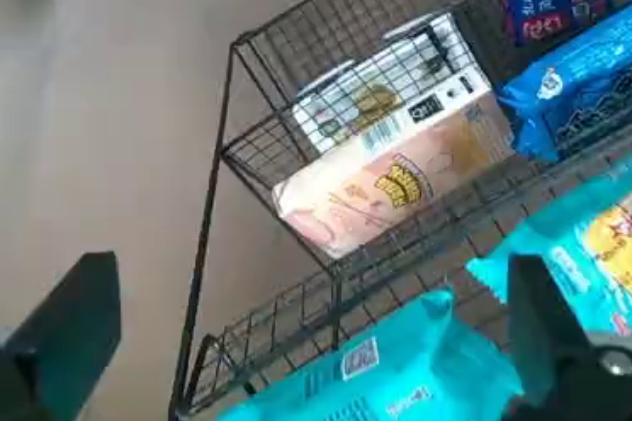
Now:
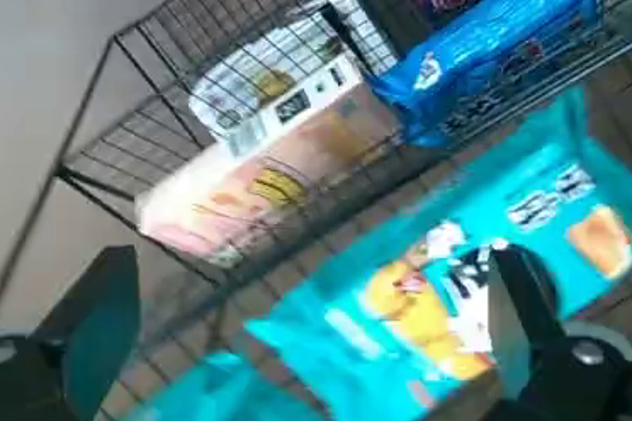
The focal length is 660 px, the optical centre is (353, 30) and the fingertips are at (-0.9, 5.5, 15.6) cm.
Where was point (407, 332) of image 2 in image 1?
[614, 270]
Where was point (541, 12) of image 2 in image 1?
out of view
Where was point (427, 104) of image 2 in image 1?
[547, 114]
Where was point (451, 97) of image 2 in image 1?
[568, 109]
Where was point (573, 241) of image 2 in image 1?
out of view
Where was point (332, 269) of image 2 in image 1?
[545, 216]
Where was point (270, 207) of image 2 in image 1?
[390, 204]
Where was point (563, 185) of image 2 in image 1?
out of view
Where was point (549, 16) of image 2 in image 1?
out of view
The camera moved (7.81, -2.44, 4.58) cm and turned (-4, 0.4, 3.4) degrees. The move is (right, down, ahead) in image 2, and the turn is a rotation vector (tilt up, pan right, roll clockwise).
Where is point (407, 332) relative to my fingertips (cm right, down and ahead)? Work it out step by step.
Match in image 1: (614, 270)
Lens distortion: small
Corrected for the turn = (614, 270) rotated by (4, -0.4, -3.4) degrees = (615, 203)
Shift in x = 615 - 407 = 208 px
Pixels from centre = 615 - 353 = 262 px
Depth = (focal length * move right - pixels from centre * move ahead) / shift = (660 * 7.81 - 262 * 4.58) / 208 = (5154.6 - 1199.96) / 208 = 3954.64 / 208 = 19.0 cm
Right of the camera = (x - centre x) * depth / focal length = (407 - 353) * 19.0 / 660 = 1.6 cm
Down from the camera = (y - centre y) * depth / focal length = (332 - 30) * 19.0 / 660 = 8.7 cm
From the fingertips = (right, down, depth) - fingertips = (1.6, 8.7, 19.0) - (-0.9, 5.5, 15.6) = (2.5, 3.2, 3.4) cm
Between the fingers? no
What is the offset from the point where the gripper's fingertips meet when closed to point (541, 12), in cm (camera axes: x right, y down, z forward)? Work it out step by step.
Match in image 1: out of view, so can't triangulate
Depth by eye ≈ 34.4 cm
Right of the camera = (x - centre x) * depth / focal length = (541 - 353) * 34.4 / 660 = 9.8 cm
Down from the camera = (y - centre y) * depth / focal length = (12 - 30) * 34.4 / 660 = -0.9 cm
From the fingertips = (right, down, depth) - fingertips = (9.8, -0.9, 34.4) - (-0.9, 5.5, 15.6) = (10.7, -6.4, 18.8) cm
Between the fingers? no
